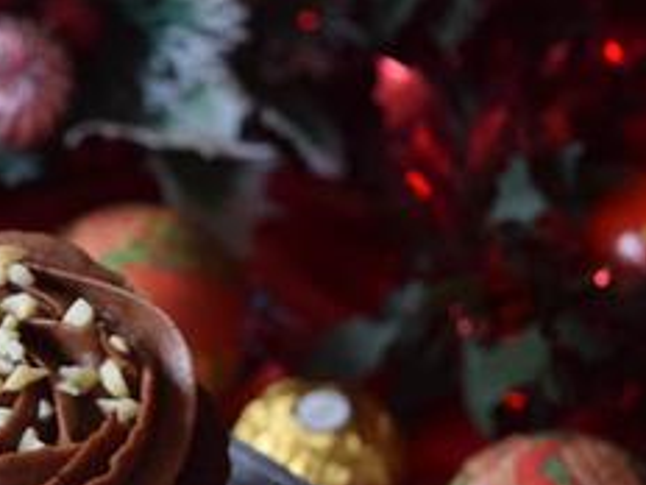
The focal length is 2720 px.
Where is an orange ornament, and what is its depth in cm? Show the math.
Position in the image: (174, 280)
Endpoints: (109, 207), (238, 363)
Span in pixels = √((238 - 109)² + (363 - 207)²) = 202 px
Actual span ≈ 4.1 cm
Depth = focal length × actual span / span in pixels = 2720 × 4.1 / 202 = 55.2 cm
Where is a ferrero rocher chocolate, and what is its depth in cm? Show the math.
Position in the image: (329, 441)
Endpoints: (254, 399), (399, 483)
Span in pixels = √((399 - 254)² + (483 - 399)²) = 168 px
Actual span ≈ 3.2 cm
Depth = focal length × actual span / span in pixels = 2720 × 3.2 / 168 = 51.8 cm
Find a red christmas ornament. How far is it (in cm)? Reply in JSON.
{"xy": [9, 82], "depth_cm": 58.1}
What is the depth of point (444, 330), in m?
0.547
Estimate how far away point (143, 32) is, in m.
0.597
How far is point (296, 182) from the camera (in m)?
0.621
